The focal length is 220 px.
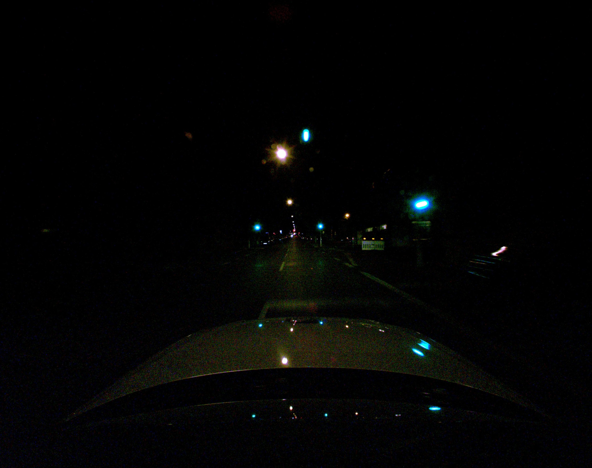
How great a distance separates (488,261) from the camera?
3.13 m

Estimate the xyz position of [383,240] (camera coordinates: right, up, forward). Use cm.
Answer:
(943, -83, 2510)

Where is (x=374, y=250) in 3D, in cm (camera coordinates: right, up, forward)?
(698, -167, 2089)

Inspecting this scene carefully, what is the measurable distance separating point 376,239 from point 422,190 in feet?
61.0

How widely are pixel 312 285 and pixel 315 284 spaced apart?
0.65 ft

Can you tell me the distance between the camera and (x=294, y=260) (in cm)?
1363

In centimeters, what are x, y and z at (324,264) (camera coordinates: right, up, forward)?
(128, -167, 1168)

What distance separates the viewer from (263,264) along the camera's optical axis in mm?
12185

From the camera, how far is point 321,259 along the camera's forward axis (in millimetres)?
14321

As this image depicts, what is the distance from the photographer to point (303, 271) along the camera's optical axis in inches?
370

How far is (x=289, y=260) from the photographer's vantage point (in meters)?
14.1

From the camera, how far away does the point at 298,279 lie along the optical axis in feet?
25.6

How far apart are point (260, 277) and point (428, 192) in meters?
7.78

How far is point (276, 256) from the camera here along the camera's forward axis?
16.5m

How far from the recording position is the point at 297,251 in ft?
71.5
